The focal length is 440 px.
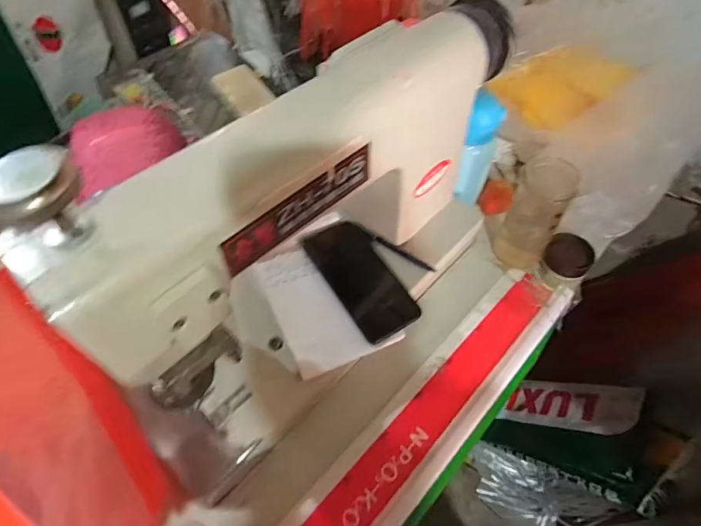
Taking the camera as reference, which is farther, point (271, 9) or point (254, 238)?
point (271, 9)

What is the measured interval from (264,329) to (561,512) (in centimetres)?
86.6

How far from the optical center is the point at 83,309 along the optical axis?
27.5 centimetres

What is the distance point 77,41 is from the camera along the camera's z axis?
1.35 m

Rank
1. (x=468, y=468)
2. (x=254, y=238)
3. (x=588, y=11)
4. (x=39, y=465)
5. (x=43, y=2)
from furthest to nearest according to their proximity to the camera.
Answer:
(x=43, y=2)
(x=468, y=468)
(x=588, y=11)
(x=39, y=465)
(x=254, y=238)

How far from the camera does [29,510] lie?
0.39 metres

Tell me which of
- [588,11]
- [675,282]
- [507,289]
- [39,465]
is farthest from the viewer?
[675,282]

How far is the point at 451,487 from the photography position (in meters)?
1.04

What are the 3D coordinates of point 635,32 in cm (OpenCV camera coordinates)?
(46.4, -37.4, 71.3)

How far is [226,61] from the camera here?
143.3 cm

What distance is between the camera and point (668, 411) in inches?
31.30

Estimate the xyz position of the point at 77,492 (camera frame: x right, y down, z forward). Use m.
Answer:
(-0.248, 0.208, 0.401)

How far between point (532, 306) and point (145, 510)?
48.7 cm

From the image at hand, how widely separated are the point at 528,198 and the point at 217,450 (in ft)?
1.48

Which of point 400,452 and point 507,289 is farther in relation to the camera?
point 507,289

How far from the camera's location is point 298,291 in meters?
0.53

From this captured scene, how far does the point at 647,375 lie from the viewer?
81.8 cm

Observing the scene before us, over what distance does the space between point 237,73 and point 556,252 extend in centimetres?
103.3

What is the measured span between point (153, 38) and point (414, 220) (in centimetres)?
129.5

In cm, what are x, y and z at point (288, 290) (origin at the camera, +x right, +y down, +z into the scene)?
(-7.5, 3.3, 53.3)

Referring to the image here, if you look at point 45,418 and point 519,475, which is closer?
point 45,418

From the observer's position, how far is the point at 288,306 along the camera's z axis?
0.52 metres

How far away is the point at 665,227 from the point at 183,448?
1.01 meters
